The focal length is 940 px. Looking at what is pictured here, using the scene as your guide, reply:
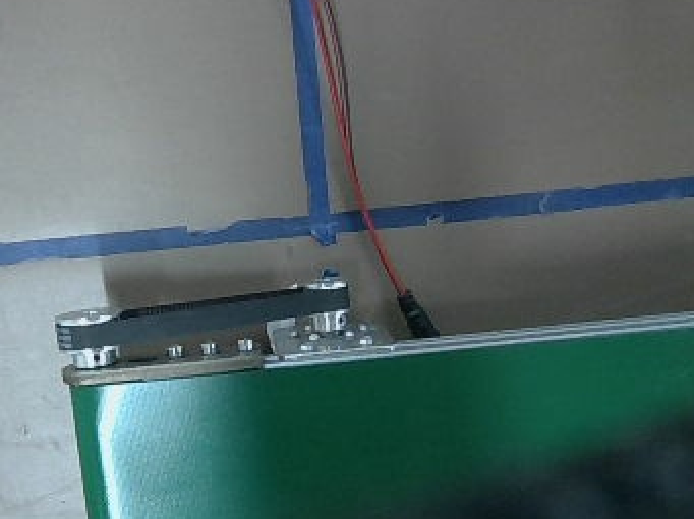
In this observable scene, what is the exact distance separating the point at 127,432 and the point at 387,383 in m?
0.107

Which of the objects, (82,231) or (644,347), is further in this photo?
(82,231)

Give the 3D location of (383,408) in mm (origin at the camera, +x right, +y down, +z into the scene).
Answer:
(15, 60, 381)

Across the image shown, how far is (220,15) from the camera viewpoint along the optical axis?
1.404 feet

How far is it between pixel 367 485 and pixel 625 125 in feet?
0.680

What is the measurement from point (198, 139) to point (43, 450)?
0.166m

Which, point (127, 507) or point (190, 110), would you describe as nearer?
point (127, 507)

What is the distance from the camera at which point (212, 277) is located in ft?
1.443

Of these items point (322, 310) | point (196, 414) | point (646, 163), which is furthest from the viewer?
point (646, 163)

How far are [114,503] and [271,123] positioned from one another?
184 mm

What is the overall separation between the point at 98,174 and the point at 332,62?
0.118 meters

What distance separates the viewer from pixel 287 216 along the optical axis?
0.441 m

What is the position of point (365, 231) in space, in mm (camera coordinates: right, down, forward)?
(8, -13, 446)

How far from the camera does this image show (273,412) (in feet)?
1.236

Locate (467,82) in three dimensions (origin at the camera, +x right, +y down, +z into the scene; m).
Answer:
(0.054, -0.080, 0.445)

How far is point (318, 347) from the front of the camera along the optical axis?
391mm

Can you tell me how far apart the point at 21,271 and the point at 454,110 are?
0.214 meters

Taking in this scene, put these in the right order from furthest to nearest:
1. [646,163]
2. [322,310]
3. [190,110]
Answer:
[646,163], [190,110], [322,310]

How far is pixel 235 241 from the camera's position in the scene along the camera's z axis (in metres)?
0.439

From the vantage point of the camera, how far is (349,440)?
0.381m

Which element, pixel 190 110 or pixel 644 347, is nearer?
pixel 644 347

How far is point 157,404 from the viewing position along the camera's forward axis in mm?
371

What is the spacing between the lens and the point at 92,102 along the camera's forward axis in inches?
16.73
